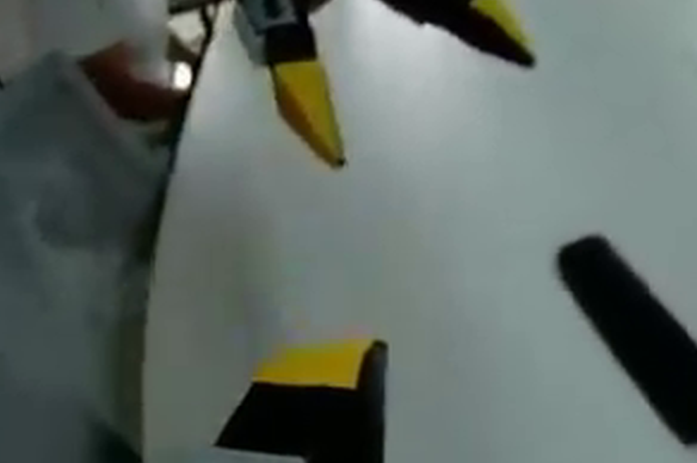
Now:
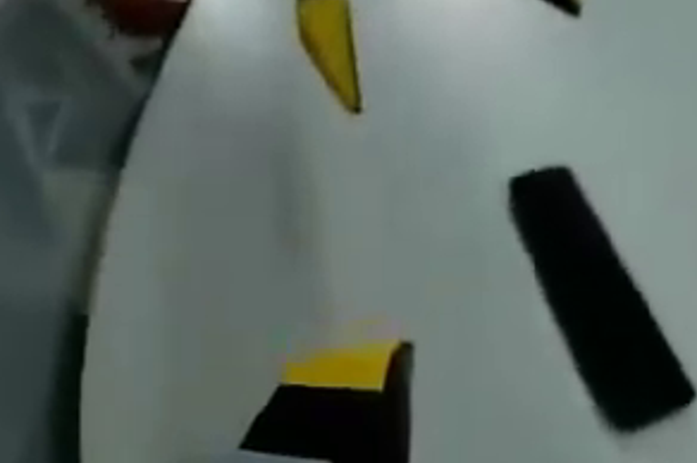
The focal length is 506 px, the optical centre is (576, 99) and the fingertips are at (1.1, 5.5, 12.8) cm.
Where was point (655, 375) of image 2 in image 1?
out of view
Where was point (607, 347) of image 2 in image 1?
[668, 377]
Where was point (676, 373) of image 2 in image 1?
out of view
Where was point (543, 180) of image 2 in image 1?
[583, 249]
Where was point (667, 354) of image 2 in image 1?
out of view
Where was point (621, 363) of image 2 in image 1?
[682, 389]
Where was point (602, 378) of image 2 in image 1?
[668, 405]
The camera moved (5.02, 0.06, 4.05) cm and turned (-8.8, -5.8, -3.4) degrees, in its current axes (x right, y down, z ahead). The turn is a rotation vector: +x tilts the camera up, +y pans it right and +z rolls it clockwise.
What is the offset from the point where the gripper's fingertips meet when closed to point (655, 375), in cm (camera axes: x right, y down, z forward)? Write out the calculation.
Match in image 1: out of view, so can't triangulate
Estimated depth ≈ 19.4 cm
Right of the camera ≈ 3.4 cm
Down from the camera ≈ 12.0 cm
Offset = (right, down, depth) - fingertips = (3.4, 12.0, 19.4) - (1.1, 5.5, 12.8) = (2.3, 6.5, 6.6) cm
Would closing now pinch that exact spot? no
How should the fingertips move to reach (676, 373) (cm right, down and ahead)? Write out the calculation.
Match in image 1: out of view, so can't triangulate
Estimated depth ≈ 19.5 cm
Right of the camera ≈ 4.4 cm
Down from the camera ≈ 12.0 cm
Offset = (right, down, depth) - fingertips = (4.4, 12.0, 19.5) - (1.1, 5.5, 12.8) = (3.3, 6.5, 6.7) cm
Would closing now pinch that exact spot? no
